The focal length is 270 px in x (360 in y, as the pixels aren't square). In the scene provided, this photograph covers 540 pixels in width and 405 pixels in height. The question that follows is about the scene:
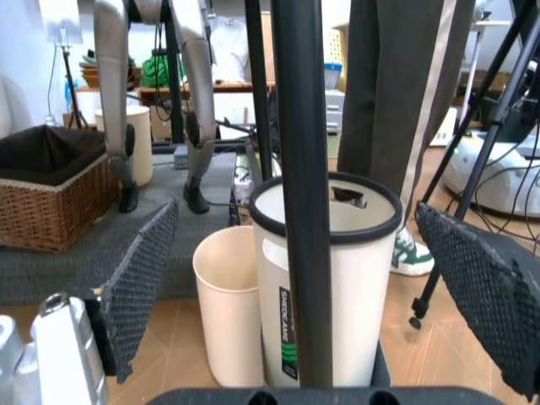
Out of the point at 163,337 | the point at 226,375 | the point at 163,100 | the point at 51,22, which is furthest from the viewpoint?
the point at 163,100

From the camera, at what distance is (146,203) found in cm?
119.7

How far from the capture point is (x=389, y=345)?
773 millimetres

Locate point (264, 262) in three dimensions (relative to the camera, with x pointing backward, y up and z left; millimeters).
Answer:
(-387, -63, 3)

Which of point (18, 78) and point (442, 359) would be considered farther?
point (18, 78)

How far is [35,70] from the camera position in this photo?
2.23m

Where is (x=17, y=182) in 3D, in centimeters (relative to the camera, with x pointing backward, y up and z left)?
(-81.5, 4.8, 75.9)

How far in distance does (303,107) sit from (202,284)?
16.16 inches

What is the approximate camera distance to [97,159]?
103.6 cm

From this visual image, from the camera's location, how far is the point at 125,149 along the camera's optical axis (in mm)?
951

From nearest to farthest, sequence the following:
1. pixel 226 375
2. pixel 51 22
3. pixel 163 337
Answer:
pixel 226 375
pixel 163 337
pixel 51 22

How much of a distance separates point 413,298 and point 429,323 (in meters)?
0.09

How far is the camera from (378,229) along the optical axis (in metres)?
0.33

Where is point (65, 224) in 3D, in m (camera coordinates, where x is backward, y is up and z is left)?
(-0.887, -0.052, 0.665)

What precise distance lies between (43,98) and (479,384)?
311.2 centimetres

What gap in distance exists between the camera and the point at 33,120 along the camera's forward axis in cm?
233.7

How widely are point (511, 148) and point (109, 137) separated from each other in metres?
1.83

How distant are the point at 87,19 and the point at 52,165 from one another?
146.0 cm

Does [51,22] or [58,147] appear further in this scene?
[51,22]

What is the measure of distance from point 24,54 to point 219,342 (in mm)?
2712

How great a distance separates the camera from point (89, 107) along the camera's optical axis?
2.03 m

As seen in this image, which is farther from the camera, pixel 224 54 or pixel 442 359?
pixel 224 54

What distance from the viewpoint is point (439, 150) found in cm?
226.2
